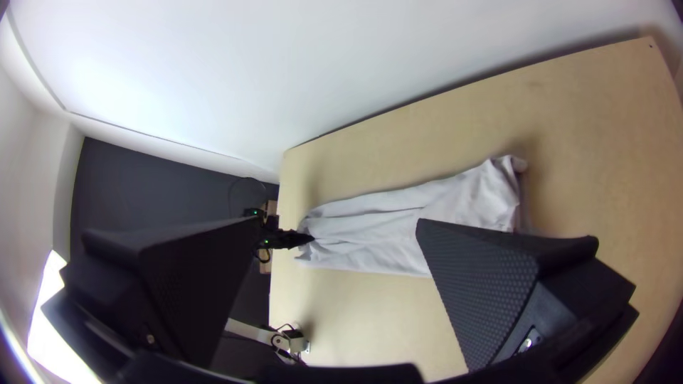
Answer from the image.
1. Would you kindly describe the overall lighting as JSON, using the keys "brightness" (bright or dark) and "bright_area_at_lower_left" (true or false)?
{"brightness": "bright", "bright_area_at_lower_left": true}
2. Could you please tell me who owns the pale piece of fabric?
Can't tell from the photo
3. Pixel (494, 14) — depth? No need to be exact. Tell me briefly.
27 centimetres.
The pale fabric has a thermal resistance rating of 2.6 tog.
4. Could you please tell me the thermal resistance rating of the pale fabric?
The pale fabric has a thermal resistance rating of 2.6 tog.
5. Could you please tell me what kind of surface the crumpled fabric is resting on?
A light wooden tabletop
